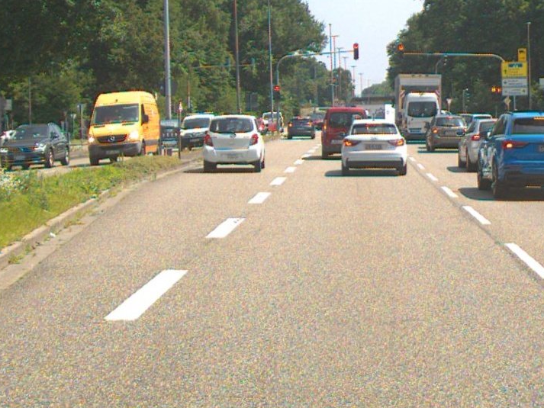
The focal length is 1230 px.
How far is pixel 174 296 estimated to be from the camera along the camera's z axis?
10.7m

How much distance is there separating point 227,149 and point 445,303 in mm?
23579

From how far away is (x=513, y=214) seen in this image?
732 inches

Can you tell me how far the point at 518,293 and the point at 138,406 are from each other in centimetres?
472

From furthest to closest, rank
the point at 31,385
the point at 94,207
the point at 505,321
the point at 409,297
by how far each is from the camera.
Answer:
the point at 94,207 > the point at 409,297 > the point at 505,321 > the point at 31,385

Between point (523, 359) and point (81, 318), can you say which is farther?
point (81, 318)

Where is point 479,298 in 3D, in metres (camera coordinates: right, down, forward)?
(1.74, 0.76, 10.33)

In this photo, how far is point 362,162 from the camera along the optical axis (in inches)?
1243

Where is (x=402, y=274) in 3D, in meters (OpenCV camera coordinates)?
(1.25, 0.65, 11.81)

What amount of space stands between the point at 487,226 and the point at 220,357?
30.9 ft

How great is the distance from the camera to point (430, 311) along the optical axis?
9614 millimetres

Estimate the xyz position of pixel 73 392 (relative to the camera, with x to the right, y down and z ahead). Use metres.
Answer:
(-1.08, 0.98, 6.94)

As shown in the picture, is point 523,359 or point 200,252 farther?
point 200,252

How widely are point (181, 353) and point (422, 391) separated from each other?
1.84 m

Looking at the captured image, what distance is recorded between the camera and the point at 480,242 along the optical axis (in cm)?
1473

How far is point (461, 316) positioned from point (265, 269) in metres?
3.23

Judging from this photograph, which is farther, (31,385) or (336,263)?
(336,263)

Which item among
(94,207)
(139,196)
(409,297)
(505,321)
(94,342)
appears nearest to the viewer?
(94,342)

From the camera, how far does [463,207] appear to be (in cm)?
2023

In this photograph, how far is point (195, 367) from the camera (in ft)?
25.0

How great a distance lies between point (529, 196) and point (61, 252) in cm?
1115

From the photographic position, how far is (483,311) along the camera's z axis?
9594 millimetres

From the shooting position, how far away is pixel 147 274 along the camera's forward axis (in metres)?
12.0
